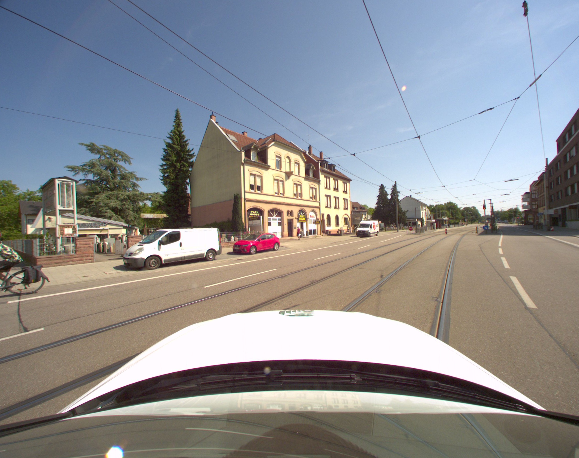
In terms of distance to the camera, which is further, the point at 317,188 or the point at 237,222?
the point at 317,188

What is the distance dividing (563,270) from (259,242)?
14.5 metres

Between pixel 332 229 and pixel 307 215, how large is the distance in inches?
319

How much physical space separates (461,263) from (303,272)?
20.3 ft

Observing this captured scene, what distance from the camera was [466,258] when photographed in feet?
31.4

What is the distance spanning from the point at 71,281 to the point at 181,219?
2473 cm

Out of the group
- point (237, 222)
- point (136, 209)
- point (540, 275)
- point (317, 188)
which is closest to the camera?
point (540, 275)

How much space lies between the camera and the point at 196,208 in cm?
3099

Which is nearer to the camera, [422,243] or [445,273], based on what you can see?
[445,273]

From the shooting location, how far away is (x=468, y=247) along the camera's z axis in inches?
552

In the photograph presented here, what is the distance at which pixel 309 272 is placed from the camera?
7.84 meters

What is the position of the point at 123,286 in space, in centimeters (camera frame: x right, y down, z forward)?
(-563, 192, 716)

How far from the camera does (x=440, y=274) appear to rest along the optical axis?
21.8ft

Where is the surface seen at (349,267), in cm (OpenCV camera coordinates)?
(222, 155, 863)

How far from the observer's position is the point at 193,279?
25.1 feet

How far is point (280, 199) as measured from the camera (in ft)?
95.6

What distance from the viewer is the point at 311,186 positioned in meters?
34.9

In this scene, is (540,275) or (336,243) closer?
(540,275)

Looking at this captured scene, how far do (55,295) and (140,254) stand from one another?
3.67m

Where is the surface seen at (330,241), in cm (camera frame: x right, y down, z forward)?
(451, 160, 2634)

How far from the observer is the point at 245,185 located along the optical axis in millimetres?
24736

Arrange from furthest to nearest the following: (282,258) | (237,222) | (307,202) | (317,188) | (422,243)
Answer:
(317,188) → (307,202) → (237,222) → (422,243) → (282,258)

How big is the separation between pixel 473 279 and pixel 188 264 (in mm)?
12506
